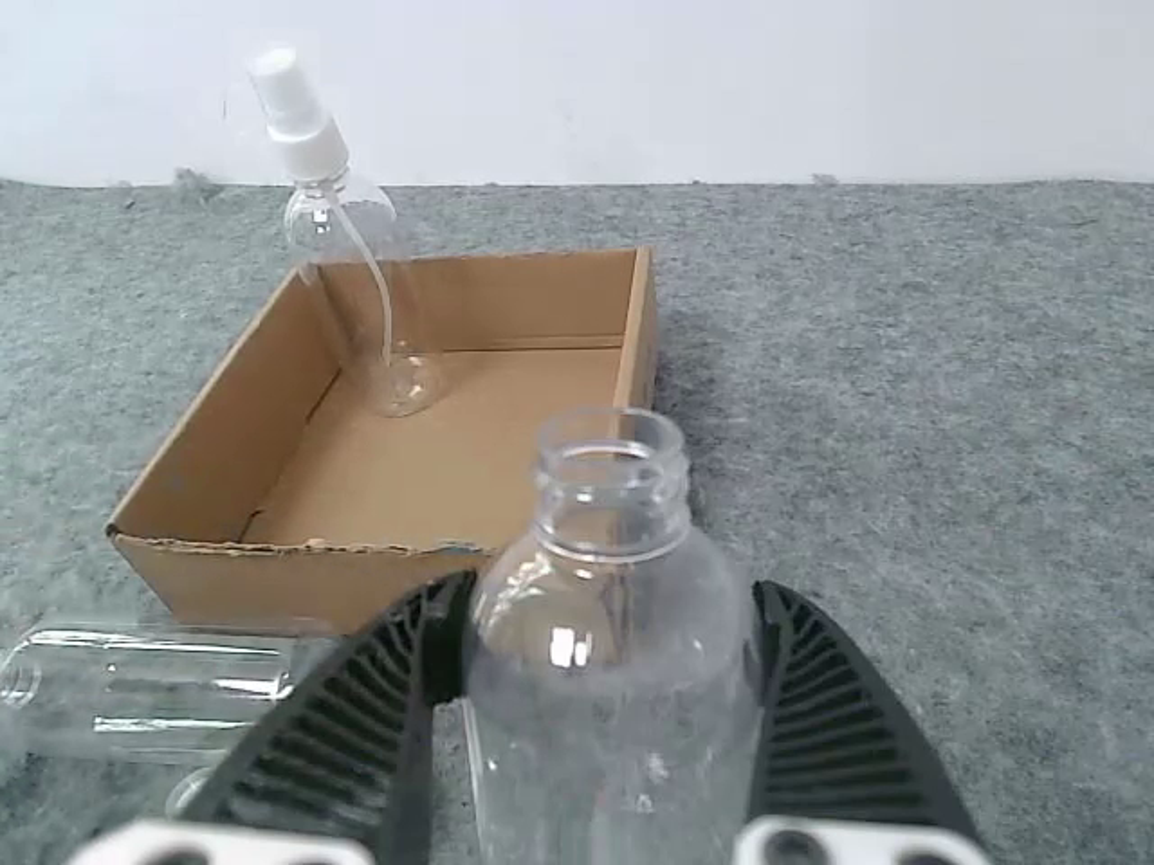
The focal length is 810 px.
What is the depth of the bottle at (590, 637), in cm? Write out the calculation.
Actual size ≈ 4.2 cm
Opposite edges: (466, 637), (758, 637)
Apparent size = 758 - 466 = 292 px
Depth = focal length * actual size / apparent size = 810 * 4.2 / 292 = 11.7 cm
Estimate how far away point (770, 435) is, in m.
0.308
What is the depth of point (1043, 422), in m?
0.293
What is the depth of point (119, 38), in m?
0.490
